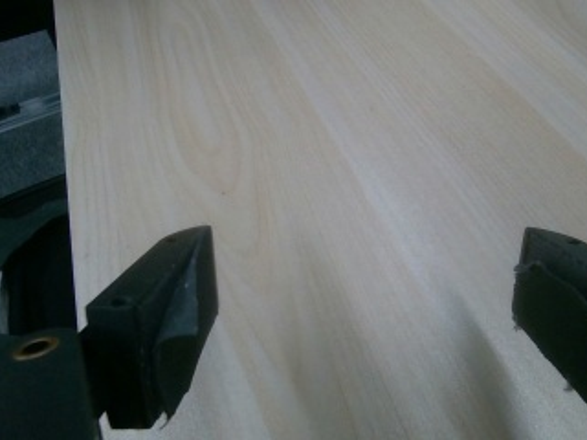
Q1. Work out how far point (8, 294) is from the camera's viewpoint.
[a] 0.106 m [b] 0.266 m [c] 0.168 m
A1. b

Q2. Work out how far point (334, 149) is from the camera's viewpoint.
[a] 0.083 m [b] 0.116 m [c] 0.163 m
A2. c

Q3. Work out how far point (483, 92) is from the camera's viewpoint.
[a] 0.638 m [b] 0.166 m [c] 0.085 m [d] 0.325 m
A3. b

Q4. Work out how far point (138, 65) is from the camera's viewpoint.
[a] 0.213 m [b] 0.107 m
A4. a

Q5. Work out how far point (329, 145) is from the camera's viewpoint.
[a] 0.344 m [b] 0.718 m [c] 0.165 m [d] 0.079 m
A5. c

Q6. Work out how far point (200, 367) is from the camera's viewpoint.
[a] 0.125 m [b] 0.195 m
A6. a

